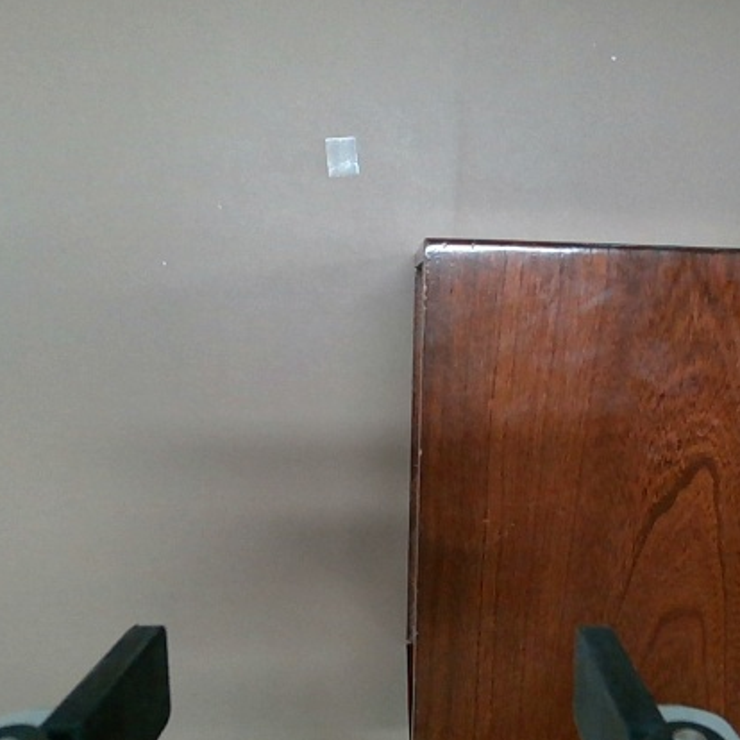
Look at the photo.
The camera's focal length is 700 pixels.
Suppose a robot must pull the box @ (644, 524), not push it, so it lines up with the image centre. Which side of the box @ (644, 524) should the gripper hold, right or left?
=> left
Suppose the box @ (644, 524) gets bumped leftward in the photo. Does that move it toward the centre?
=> yes
